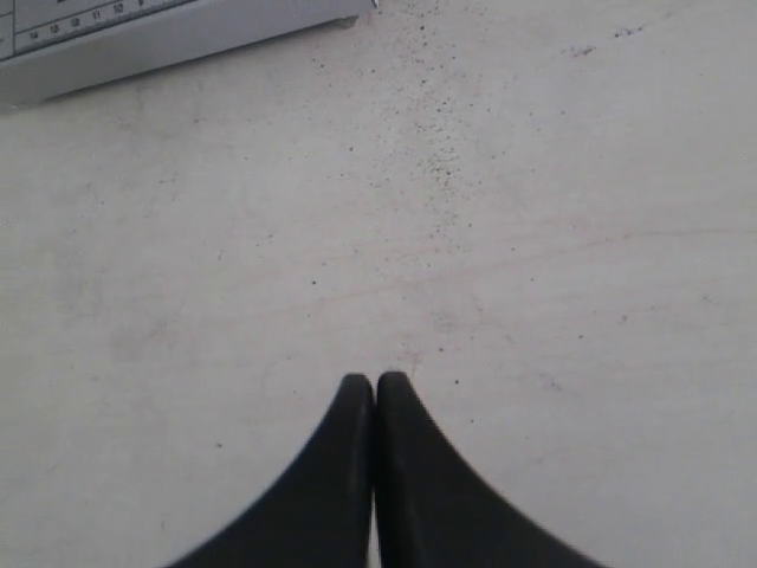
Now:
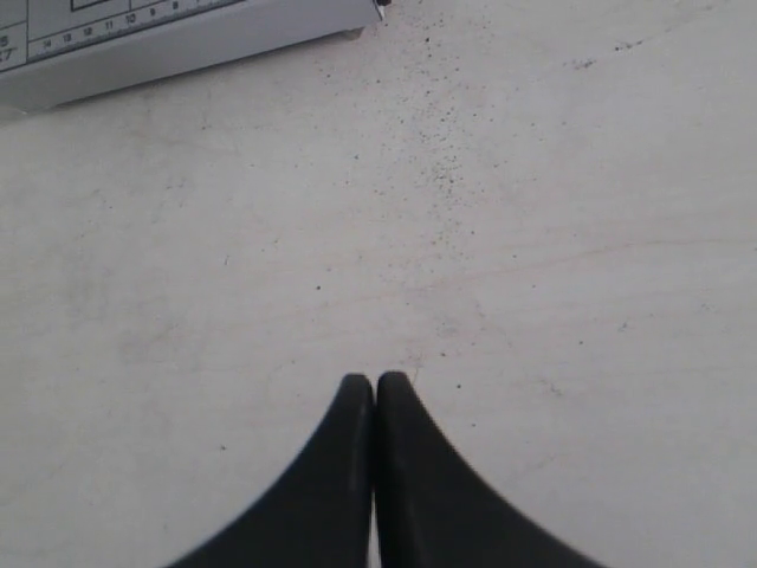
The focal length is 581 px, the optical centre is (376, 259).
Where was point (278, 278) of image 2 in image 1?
[273, 273]
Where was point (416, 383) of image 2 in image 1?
[415, 381]
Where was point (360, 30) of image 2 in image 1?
[354, 18]
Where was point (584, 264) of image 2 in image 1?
[584, 256]
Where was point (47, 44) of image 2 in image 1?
[34, 35]
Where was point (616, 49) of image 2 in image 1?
[616, 35]
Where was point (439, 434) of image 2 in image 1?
on the gripper
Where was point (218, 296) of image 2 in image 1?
[212, 292]
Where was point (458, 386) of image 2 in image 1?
[456, 381]
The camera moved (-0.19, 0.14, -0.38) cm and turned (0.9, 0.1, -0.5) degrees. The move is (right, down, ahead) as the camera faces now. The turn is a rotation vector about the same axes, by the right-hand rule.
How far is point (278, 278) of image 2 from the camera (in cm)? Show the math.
Same point in image 1: (273, 273)
Lens distortion: small
Without the rotation = (273, 273) rotated by (-0.9, -0.1, 0.5) degrees = (272, 281)
Shift in x = 272 - 278 = -6 px, too small to triangulate
Depth ≈ 23.6 cm
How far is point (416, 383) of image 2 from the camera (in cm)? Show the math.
Same point in image 1: (415, 381)
Lens distortion: small
Without the rotation = (415, 381) rotated by (-0.9, -0.1, 0.5) degrees = (413, 391)
Shift in y = 391 - 383 = 8 px, too small to triangulate
Depth ≈ 21.4 cm
